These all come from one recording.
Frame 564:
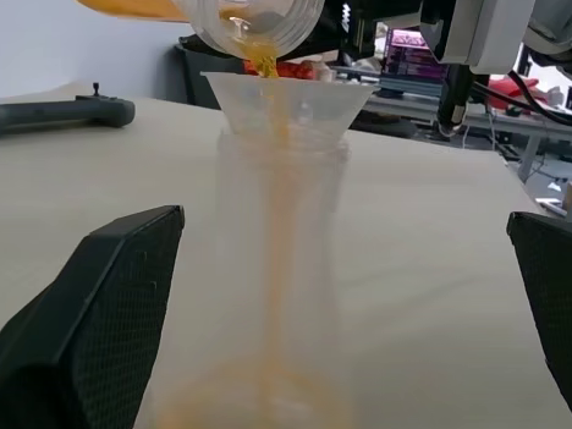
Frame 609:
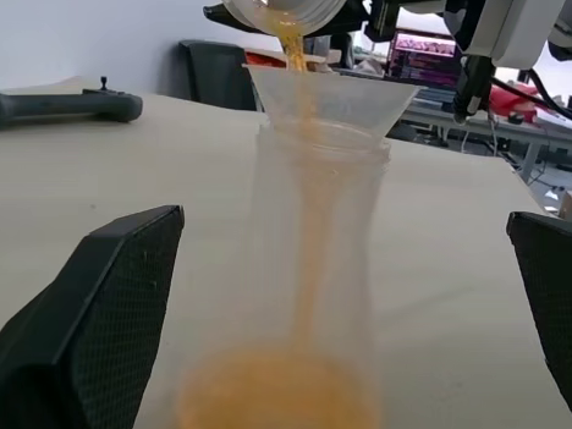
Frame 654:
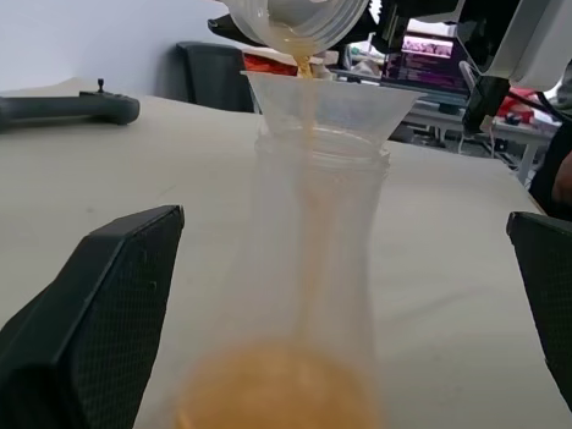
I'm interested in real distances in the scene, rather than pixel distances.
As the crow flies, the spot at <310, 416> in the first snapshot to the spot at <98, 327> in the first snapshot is 184 mm.
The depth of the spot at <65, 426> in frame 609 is 61 mm.
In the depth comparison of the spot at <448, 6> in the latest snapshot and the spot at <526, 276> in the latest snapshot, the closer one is the spot at <526, 276> in the latest snapshot.
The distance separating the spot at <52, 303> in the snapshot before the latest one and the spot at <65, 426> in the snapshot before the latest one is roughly 15 mm.
